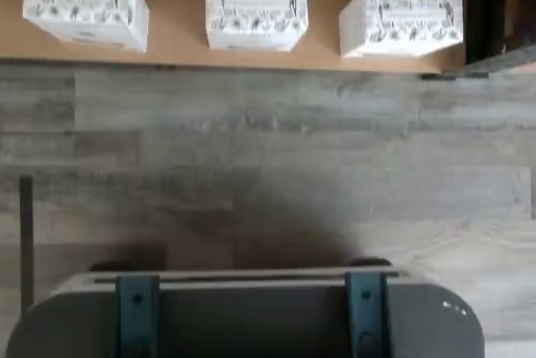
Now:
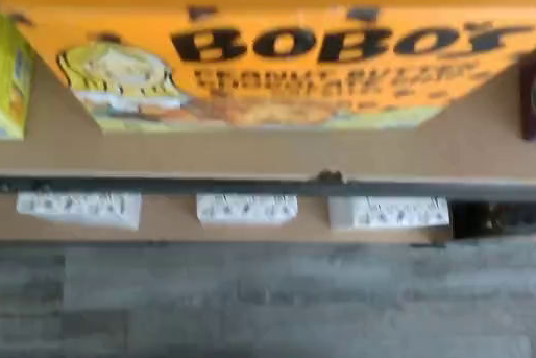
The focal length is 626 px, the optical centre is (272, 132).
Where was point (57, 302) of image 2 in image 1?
[69, 122]
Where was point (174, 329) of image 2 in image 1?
[184, 151]
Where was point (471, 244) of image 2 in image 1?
[482, 77]
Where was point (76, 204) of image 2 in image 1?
[83, 11]
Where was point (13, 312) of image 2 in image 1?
[25, 130]
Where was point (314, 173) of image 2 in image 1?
out of view
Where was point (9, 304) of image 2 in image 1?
[22, 122]
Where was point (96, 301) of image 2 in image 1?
[107, 122]
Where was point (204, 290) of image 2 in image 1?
[213, 116]
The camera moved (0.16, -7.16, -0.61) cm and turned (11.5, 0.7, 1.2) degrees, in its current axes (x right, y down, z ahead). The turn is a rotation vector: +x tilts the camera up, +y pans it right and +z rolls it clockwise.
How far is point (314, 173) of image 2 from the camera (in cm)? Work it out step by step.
Match in image 1: out of view, so can't triangulate
Depth by eye: about 30.9 cm
